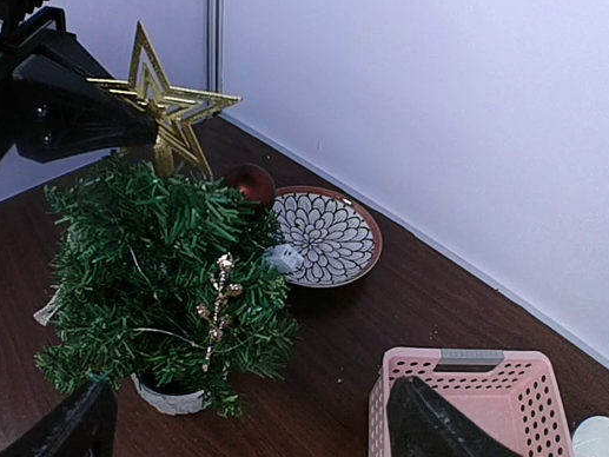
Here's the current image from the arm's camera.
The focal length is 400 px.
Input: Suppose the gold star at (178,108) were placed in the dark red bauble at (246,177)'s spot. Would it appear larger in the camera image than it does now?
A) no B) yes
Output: A
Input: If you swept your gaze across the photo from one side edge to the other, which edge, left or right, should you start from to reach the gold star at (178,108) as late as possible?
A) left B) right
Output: B
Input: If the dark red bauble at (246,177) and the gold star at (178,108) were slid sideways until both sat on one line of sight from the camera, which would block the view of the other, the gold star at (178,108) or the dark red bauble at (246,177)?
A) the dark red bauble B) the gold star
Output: B
